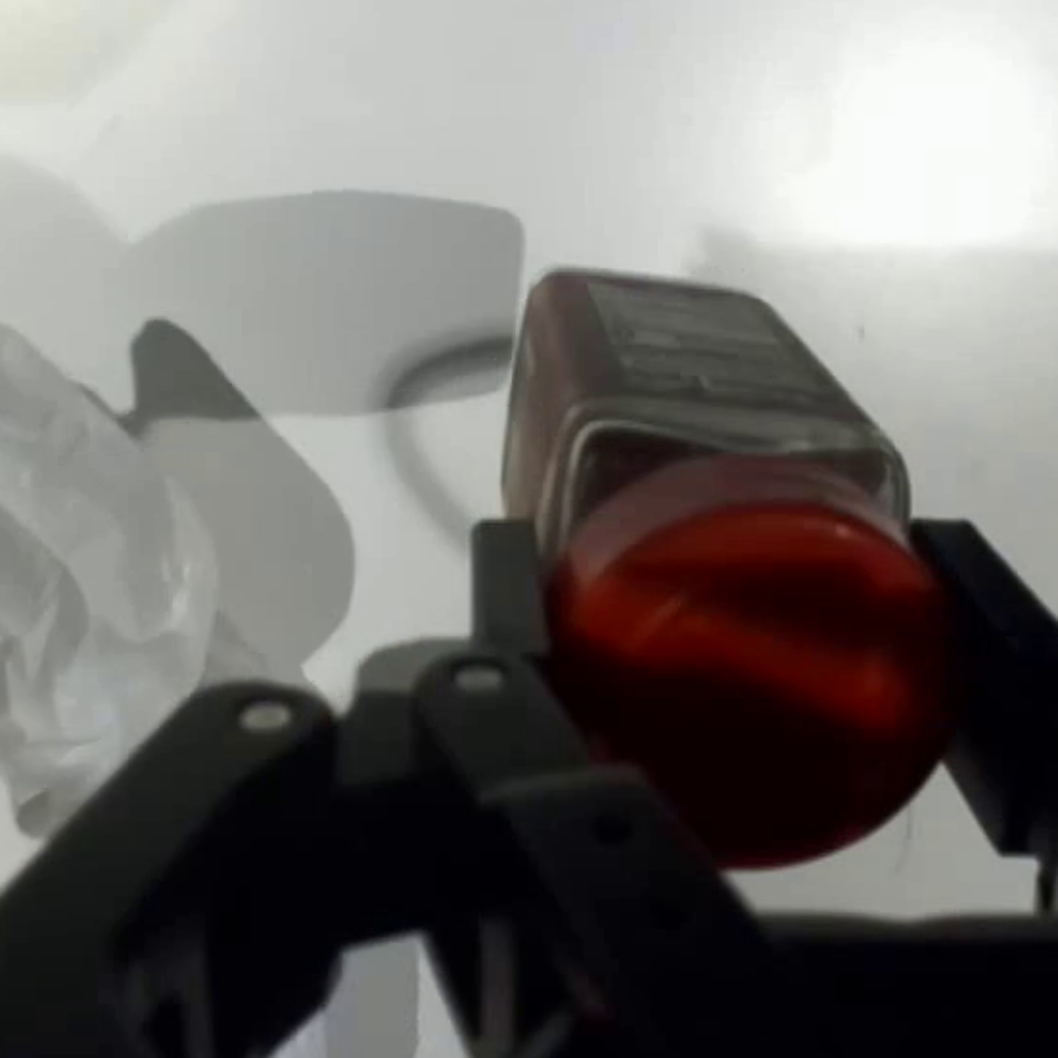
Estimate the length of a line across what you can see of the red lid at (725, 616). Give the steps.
Real size ≈ 4.3 cm
Endpoints: (610, 501), (908, 799)
Size in the image = sqrt((908 - 610)^2 + (799 - 501)^2) = 421 px
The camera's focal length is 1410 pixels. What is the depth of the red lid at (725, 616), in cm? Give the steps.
Depth = focal length * real size / size in the image = 1410 * 4.3 / 421 = 14.4 cm
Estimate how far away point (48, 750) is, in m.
0.27
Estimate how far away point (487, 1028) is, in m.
0.11
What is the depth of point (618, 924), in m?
0.09
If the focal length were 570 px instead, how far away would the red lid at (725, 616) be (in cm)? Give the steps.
Depth = focal length * real size / size in the image = 570 * 4.3 / 421 = 5.8 cm
